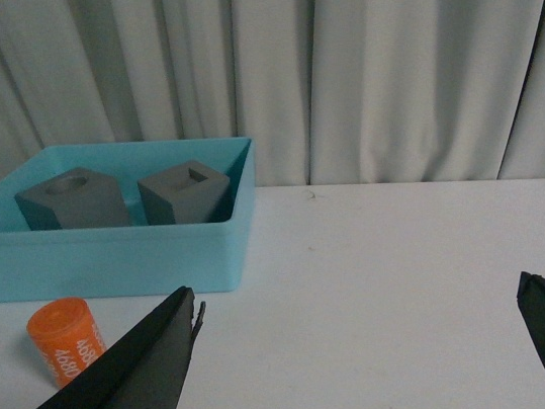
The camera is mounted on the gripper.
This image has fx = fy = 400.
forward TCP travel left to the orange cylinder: 0.15 m
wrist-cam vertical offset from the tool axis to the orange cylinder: Down 0.20 m
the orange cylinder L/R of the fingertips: Left
